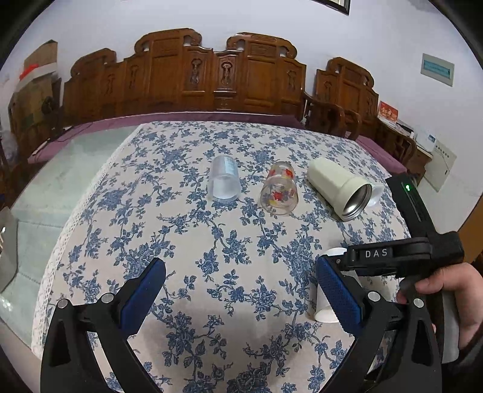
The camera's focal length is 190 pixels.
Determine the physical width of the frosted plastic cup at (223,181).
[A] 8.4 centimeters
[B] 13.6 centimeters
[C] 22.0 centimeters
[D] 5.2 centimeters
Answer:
D
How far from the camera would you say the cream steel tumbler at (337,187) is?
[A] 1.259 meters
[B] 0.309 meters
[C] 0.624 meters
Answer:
B
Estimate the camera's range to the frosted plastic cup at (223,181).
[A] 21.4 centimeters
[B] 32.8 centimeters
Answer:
B
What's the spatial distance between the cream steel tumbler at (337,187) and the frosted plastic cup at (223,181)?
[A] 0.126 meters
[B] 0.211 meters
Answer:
B
